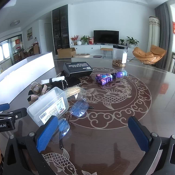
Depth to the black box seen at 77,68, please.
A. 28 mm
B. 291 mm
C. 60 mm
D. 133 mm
B
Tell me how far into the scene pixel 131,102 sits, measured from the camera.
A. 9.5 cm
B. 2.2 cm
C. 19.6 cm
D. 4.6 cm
C
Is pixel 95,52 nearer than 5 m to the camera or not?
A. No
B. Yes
B
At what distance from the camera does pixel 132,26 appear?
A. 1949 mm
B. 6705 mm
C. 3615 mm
A
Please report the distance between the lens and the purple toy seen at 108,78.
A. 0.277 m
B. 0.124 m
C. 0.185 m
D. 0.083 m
A
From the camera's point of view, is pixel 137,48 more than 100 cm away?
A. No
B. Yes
B
